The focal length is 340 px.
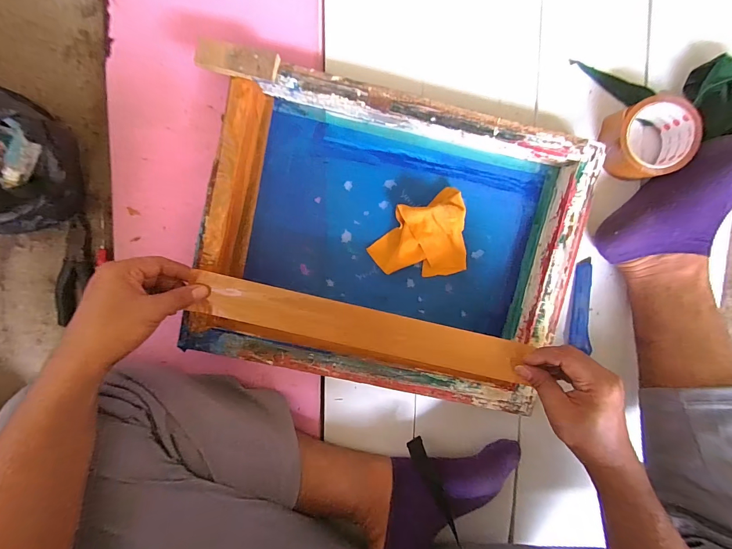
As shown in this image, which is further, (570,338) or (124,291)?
(570,338)

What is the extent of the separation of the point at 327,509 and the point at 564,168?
548 mm

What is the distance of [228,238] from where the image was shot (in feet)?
1.45

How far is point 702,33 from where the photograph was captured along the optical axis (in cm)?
44.7

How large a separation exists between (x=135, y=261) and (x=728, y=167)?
653 mm

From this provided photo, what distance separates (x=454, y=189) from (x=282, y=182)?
23.0cm

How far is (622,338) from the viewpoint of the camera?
1.580 feet

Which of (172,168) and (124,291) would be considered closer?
(124,291)

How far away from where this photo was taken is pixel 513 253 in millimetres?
488

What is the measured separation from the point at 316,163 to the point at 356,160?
0.175 feet

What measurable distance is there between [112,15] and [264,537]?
67.3cm

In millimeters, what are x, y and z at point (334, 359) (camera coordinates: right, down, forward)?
(-40, 109, 444)

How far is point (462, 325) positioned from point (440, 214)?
0.17 m

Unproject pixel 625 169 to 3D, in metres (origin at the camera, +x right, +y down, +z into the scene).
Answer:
(0.333, -0.134, 0.439)

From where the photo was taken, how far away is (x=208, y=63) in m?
0.40

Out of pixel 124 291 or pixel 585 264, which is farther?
pixel 585 264

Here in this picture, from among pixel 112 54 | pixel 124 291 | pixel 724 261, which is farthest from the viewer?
pixel 724 261

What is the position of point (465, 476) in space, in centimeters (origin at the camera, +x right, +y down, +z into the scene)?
(13.6, 27.8, 47.3)

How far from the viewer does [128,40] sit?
1.420 feet

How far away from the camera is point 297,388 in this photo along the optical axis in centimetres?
50.0

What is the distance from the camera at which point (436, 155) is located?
46.7 cm

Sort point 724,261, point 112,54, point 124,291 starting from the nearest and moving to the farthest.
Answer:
point 124,291
point 112,54
point 724,261

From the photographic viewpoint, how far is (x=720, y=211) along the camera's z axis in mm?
409
